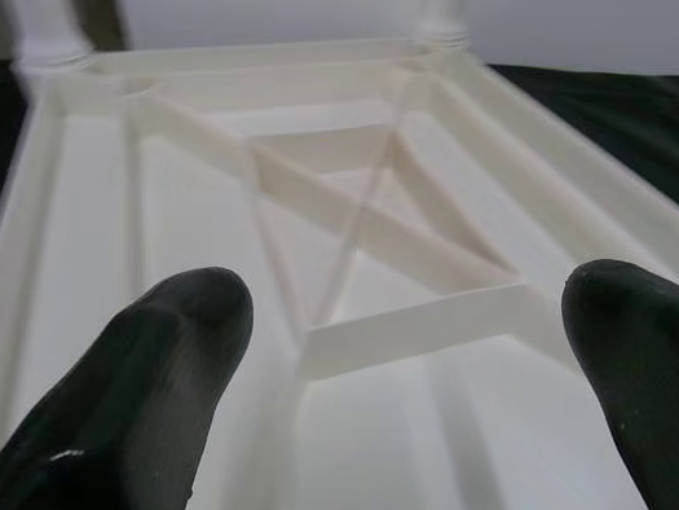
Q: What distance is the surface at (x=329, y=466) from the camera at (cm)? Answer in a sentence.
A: I'd say 17.7 cm.
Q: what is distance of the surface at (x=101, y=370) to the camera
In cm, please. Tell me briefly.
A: Roughly 6.5 cm from the viewpoint.
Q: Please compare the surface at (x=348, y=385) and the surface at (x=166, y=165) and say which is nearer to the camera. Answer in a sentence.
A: The surface at (x=348, y=385) is the nearer one.
